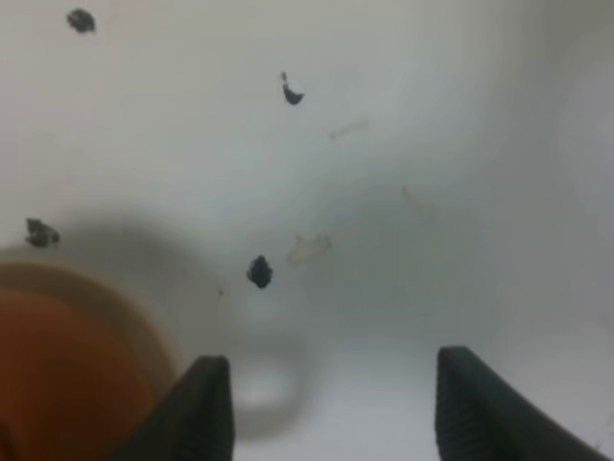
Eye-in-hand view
Find the depth of pixel <212, 354>. Measure in cm. No need to be exact.

18cm

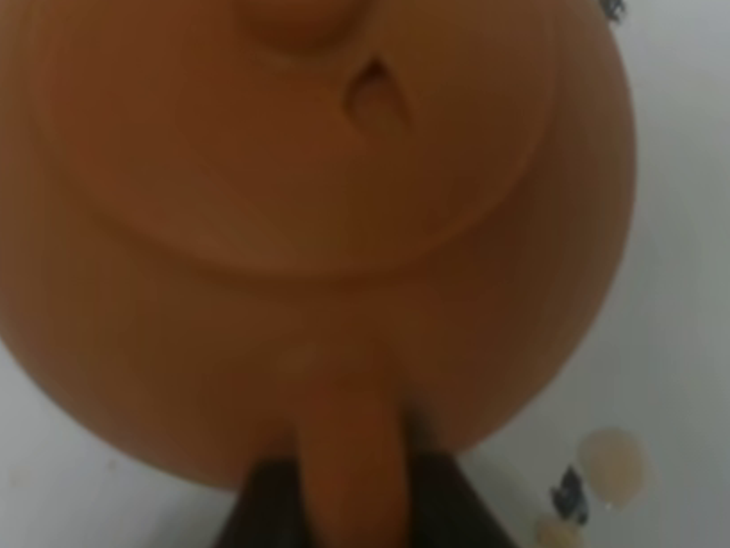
Find the depth of pixel <668, 306>. Measure in cm. No need to be exact.

25cm

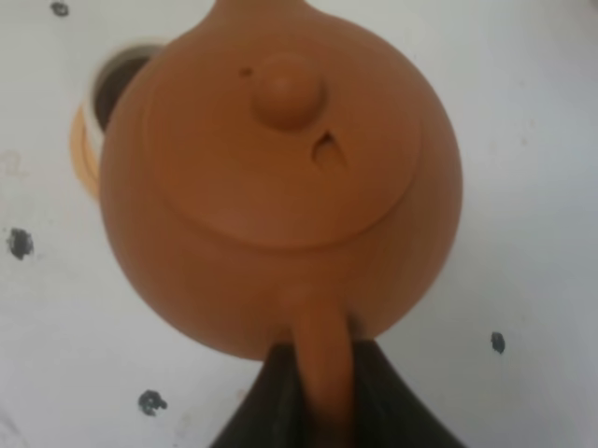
Find the depth of pixel <568, 37>. Measure in cm. No need to be exact.

33cm

